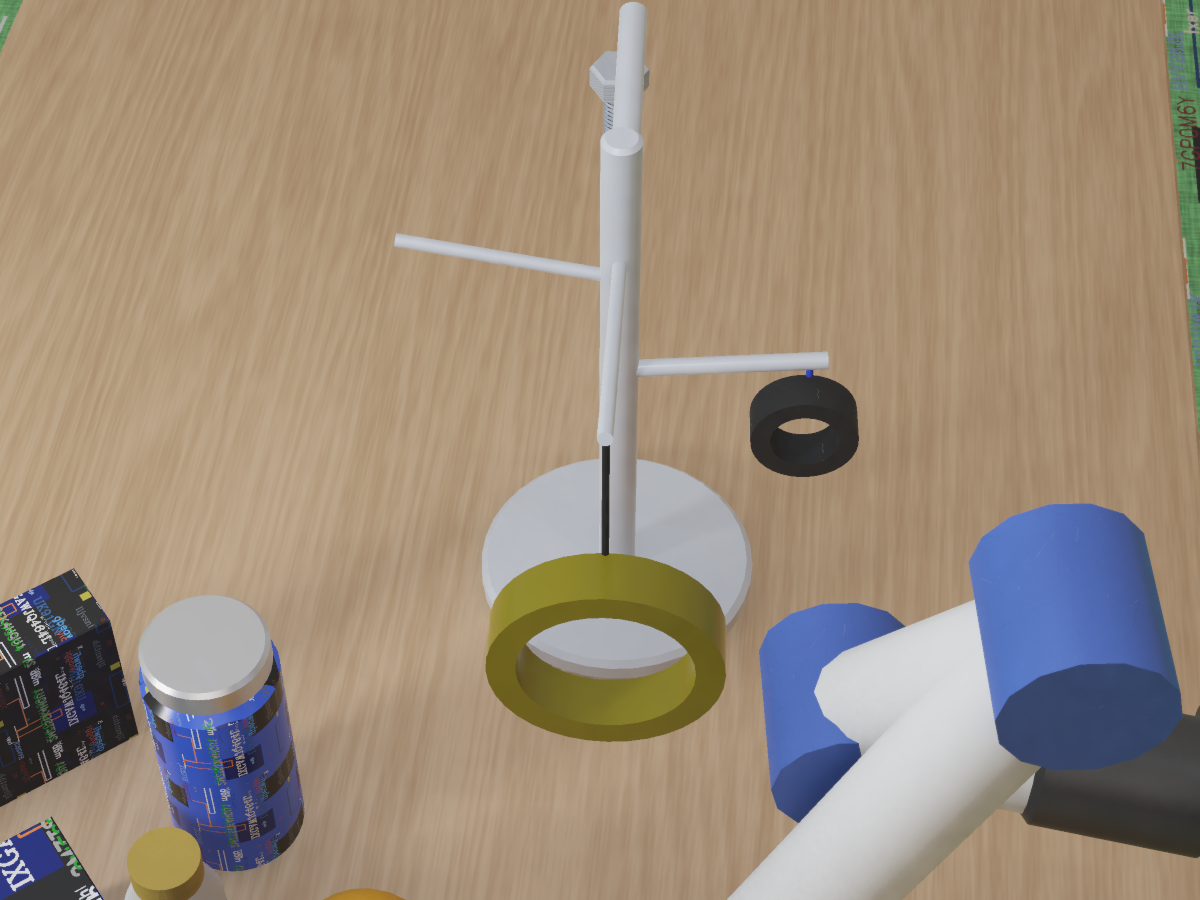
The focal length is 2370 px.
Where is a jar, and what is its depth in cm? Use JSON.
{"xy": [222, 730], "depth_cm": 100.0}
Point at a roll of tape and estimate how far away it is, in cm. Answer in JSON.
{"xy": [611, 598], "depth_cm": 95.8}
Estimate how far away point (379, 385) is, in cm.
129.1
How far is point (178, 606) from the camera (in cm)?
101.5
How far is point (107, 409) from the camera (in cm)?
127.9
